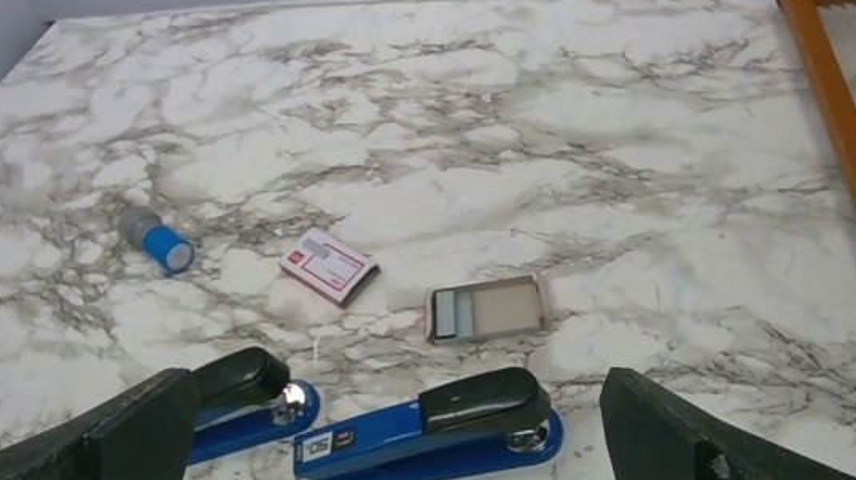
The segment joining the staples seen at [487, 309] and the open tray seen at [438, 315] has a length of 3 cm.
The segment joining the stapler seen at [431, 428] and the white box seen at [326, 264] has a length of 18 cm.
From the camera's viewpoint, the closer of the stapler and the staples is the stapler.
